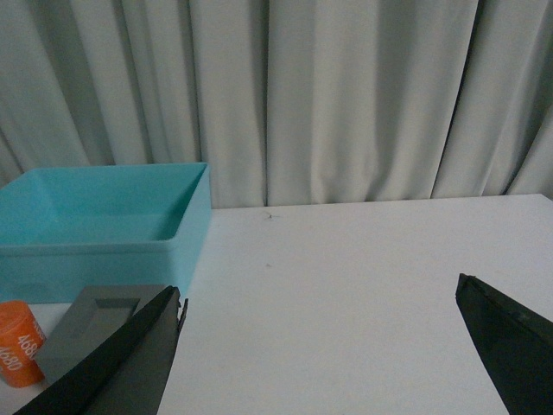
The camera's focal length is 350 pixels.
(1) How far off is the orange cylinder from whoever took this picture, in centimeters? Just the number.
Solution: 33.6
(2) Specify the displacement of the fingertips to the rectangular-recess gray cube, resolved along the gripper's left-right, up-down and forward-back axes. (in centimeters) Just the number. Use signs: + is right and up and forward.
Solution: (-19.4, -19.9, 18.6)
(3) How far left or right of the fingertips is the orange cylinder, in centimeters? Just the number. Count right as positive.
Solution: -26.0
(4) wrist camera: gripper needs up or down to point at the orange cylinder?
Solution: down
